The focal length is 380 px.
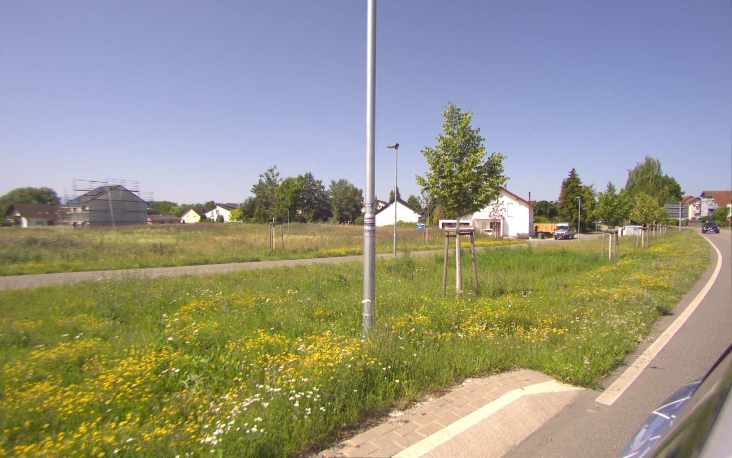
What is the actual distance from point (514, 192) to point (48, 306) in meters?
65.3

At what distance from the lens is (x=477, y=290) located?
924cm

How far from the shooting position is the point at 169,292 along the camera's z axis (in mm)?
7534

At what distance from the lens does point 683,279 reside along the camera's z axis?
9438 mm

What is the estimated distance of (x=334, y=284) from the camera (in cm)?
950

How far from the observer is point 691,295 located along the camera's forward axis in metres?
8.18

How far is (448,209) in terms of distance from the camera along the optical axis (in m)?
9.38

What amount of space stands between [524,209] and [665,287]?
2297 inches

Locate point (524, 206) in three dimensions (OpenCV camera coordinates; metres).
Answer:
(27.46, -2.88, 63.46)

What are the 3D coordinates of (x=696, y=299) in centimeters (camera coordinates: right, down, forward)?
(675, 146, 761)

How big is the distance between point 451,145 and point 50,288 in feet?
30.1

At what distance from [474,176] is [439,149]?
1.11 m

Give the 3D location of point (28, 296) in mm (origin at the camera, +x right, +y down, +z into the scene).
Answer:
(-6545, 1353, 7440)

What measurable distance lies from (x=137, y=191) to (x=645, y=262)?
282ft

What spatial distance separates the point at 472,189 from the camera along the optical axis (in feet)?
29.3

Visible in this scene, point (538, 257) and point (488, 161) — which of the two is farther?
point (538, 257)

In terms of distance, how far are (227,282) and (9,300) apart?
3920 millimetres

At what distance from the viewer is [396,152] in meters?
17.0

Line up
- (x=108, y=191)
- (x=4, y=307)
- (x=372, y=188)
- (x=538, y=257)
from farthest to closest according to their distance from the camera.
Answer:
(x=108, y=191) → (x=538, y=257) → (x=4, y=307) → (x=372, y=188)

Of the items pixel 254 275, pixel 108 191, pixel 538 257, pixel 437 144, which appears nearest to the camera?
pixel 437 144

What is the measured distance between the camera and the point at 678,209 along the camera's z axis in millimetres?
60567

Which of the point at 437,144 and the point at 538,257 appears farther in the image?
the point at 538,257

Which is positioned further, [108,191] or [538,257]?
[108,191]
